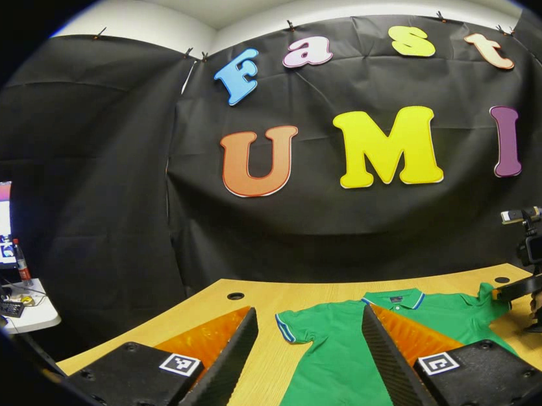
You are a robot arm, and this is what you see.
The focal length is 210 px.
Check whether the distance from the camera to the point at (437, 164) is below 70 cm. yes
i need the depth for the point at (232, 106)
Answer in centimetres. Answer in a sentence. Along the camera's viewing axis, the point at (232, 106) is 78.5 cm out.
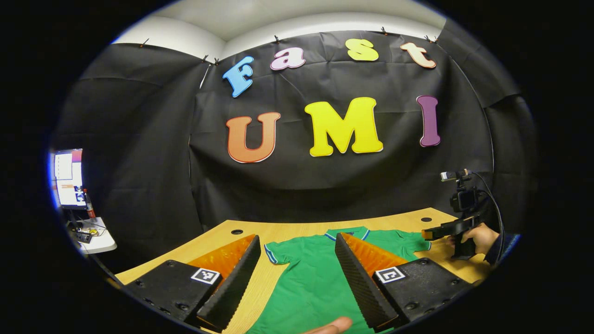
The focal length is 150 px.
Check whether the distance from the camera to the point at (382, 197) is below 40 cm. no
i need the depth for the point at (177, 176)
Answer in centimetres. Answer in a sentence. Along the camera's viewing axis, the point at (177, 176) is 68.7 cm out.
